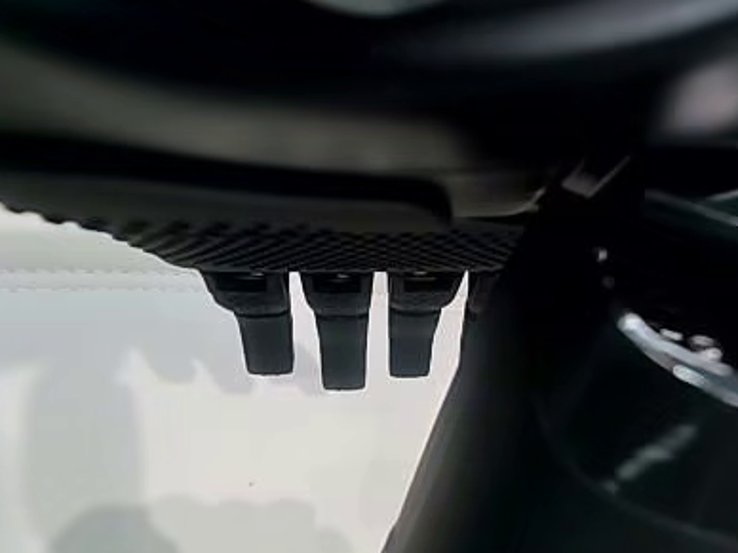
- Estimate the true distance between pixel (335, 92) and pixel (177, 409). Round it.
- 21 centimeters
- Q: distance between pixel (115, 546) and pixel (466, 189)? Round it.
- 21 centimeters
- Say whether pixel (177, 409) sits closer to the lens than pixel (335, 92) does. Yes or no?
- no
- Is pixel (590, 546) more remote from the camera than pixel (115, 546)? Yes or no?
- no
